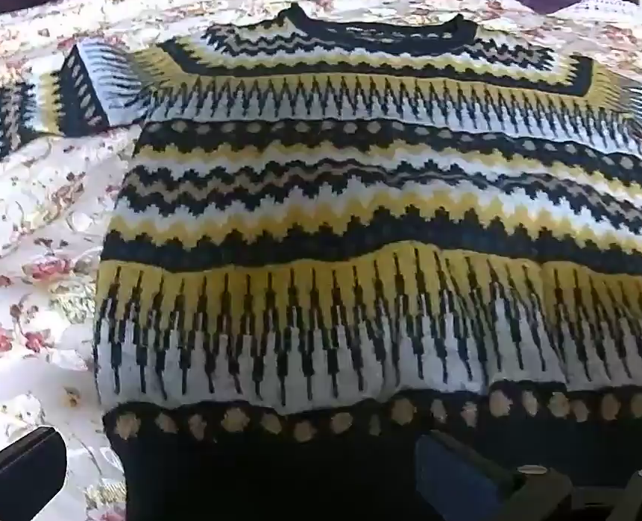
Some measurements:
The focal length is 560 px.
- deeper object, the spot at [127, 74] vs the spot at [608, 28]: The spot at [608, 28]
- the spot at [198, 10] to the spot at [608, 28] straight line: 0.51 metres
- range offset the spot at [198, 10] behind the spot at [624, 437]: 0.34 metres
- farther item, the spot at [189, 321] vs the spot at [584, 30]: The spot at [584, 30]
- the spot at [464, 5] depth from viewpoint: 0.61 metres
